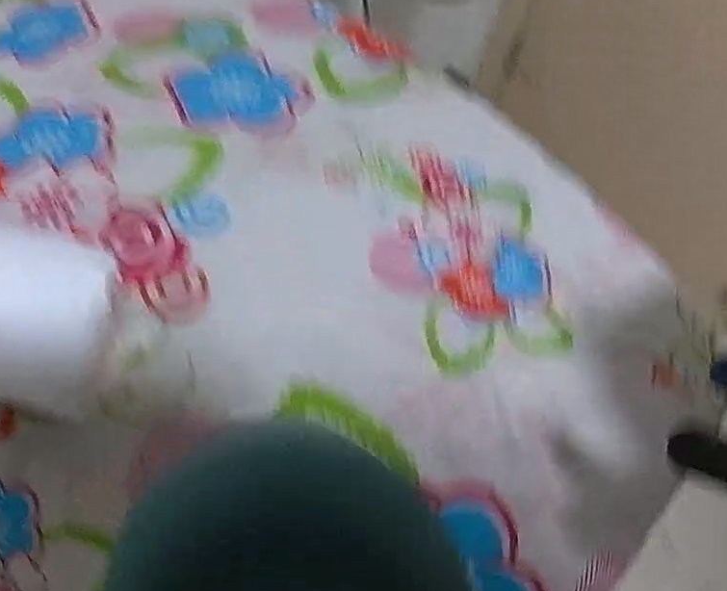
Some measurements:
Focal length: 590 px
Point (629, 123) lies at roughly 117.6 centimeters from the camera.
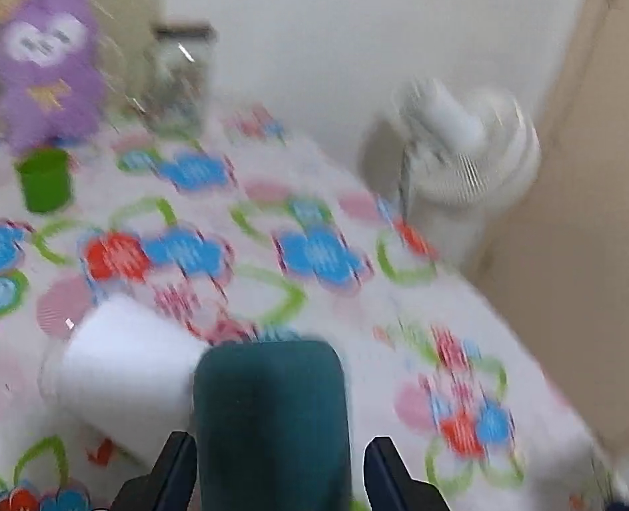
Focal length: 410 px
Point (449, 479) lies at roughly 21.3 centimeters from the camera.
